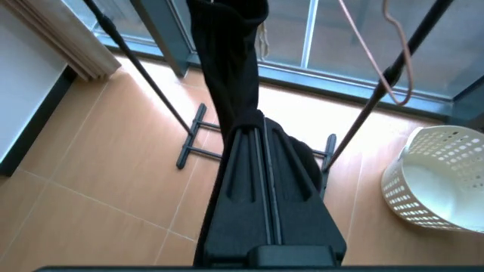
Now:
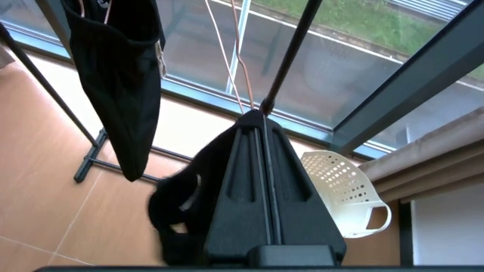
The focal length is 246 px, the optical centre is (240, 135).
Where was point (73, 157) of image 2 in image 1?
[174, 146]
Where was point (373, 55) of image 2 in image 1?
out of view
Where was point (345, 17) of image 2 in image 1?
out of view
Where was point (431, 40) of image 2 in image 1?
out of view
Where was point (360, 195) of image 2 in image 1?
out of view
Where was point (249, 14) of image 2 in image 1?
out of view
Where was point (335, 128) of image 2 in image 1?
[456, 97]
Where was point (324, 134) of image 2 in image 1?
[439, 105]
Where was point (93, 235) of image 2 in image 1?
[197, 216]
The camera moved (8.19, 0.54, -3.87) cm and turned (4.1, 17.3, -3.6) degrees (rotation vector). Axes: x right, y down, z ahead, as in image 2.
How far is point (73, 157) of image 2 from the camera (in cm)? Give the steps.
In image 1: (174, 146)
Lens distortion: small
Without the rotation = (174, 146) rotated by (-4.1, -17.3, 3.6) degrees = (82, 159)
Disparity in x = 82 - 73 = 9 px, too small to triangulate
Estimated depth ~ 127.2 cm
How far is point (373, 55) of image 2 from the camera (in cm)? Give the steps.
In image 1: out of view, so can't triangulate
Estimated depth ~ 101.0 cm
